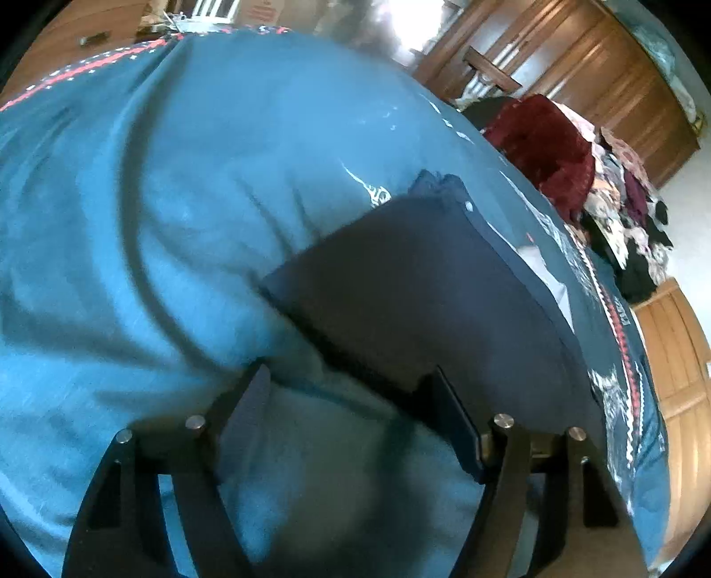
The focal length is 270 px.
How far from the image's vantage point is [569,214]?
104.2cm

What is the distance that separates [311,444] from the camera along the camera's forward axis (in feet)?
0.355

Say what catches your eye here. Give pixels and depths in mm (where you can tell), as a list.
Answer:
- dark red garment (546, 155): 970 mm
- teal bedspread (156, 200)
- dark navy folded garment (399, 294): 165 mm

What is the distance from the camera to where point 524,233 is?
44.6cm

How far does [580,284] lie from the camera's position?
565 mm

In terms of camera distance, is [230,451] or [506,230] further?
[506,230]

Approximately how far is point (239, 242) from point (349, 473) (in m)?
0.130

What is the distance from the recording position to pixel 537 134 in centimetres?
94.3

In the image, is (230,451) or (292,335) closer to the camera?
(230,451)

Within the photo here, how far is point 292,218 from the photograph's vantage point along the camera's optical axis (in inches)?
6.42

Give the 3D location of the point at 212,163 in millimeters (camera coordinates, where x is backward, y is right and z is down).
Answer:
(-150, -95, -89)

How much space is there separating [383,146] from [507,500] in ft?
1.080

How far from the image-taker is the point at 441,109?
2.192 ft

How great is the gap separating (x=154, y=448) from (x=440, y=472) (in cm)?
14.2

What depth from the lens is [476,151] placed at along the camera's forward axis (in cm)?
57.4

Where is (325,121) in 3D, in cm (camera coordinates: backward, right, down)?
(-24.0, -2.9, -18.1)

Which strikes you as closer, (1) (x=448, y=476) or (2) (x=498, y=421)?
(2) (x=498, y=421)

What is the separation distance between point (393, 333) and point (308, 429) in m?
0.068
